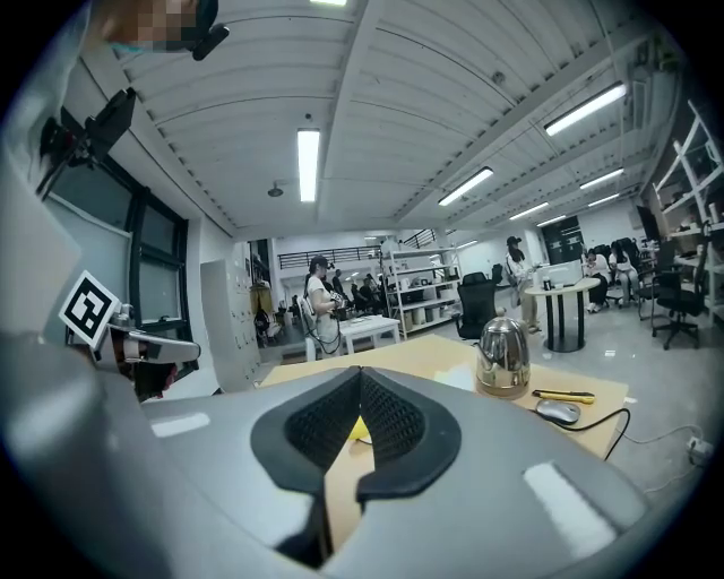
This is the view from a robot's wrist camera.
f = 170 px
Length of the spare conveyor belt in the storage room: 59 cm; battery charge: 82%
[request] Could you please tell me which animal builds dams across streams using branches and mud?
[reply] Beavers build dams from branches and mud.
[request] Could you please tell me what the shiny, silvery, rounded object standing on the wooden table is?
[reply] It is a metal kettle.
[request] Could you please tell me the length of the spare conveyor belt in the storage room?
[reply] The spare conveyor belt is 59 cm long.
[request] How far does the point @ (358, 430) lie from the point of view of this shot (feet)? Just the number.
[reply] 1.1
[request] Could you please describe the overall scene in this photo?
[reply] This is a wide fisheye view of a bright indoor workspace with a white ceiling and long strip lights. A gripper with dark textured fingers is in the foreground, above a light wooden table holding a few items. Farther back there are several people, office chairs, tables and shelving.
